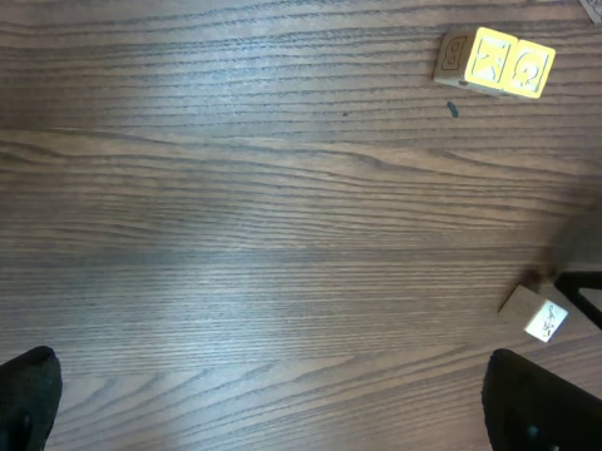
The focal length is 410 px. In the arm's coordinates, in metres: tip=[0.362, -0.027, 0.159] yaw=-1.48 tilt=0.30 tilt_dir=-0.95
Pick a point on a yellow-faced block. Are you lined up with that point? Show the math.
Yellow-faced block: at (531, 58)
Where the gripper would land: (195, 200)
Offset right in the image ≈ 0.201 m
Offset up in the image ≈ 0.086 m
Image right, in the arm's axes = (cos(yaw), sin(yaw)) = (cos(-1.48), sin(-1.48)) = (0.091, -0.996)
Image up, in the arm's axes = (-sin(yaw), cos(yaw)) = (0.996, 0.091)
Move = offset right × image right + offset up × image up = 0.201 × (0.091, -0.996) + 0.086 × (0.996, 0.091) = (0.104, -0.192) m
New position = tip + move = (0.362, -0.027) + (0.104, -0.192) = (0.466, -0.219) m
Length of the move = √(0.104² + (-0.192)²) = 0.218 m
Lined up (within 0.02 m)? 0.218 ≥ 0.02, so no
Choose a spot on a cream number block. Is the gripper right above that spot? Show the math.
Cream number block: at (497, 64)
Where the gripper would land: (195, 200)
Offset right in the image ≈ 0.177 m
Offset up in the image ≈ 0.082 m
Image right, in the arm's axes = (cos(yaw), sin(yaw)) = (cos(-1.48), sin(-1.48)) = (0.091, -0.996)
Image up, in the arm's axes = (-sin(yaw), cos(yaw)) = (0.996, 0.091)
Move = offset right × image right + offset up × image up = 0.177 × (0.091, -0.996) + 0.082 × (0.996, 0.091) = (0.098, -0.169) m
New position = tip + move = (0.362, -0.027) + (0.098, -0.169) = (0.460, -0.196) m
Length of the move = √(0.098² + (-0.169)²) = 0.195 m
Lined up (within 0.02 m)? 0.195 ≥ 0.02, so no
